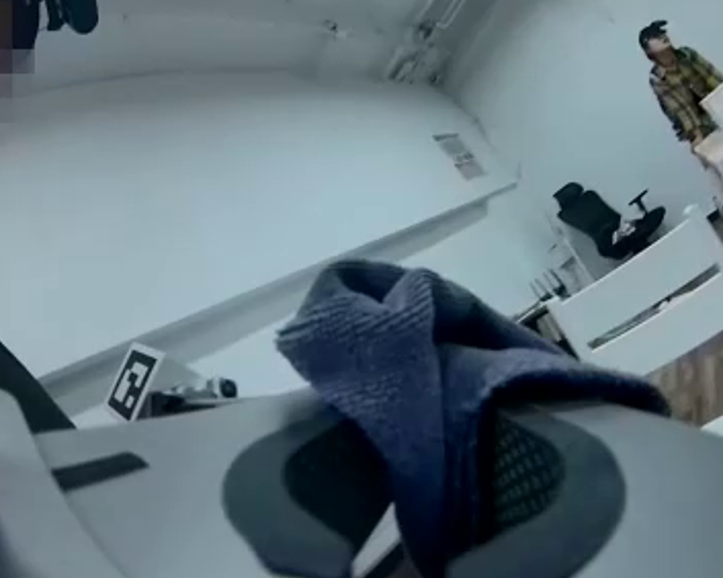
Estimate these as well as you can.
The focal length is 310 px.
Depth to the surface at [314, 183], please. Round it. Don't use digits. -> One hundred eighty-three centimetres
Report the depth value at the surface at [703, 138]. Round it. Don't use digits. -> One hundred three centimetres
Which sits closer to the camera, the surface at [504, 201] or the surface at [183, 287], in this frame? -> The surface at [183, 287]
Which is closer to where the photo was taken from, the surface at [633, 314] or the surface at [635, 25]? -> The surface at [633, 314]
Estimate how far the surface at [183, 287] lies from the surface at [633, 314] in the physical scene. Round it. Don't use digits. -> One hundred fifty-seven centimetres
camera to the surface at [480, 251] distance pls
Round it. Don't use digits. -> Two hundred forty centimetres
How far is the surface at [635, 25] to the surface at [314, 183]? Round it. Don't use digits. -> Two hundred ninety-two centimetres
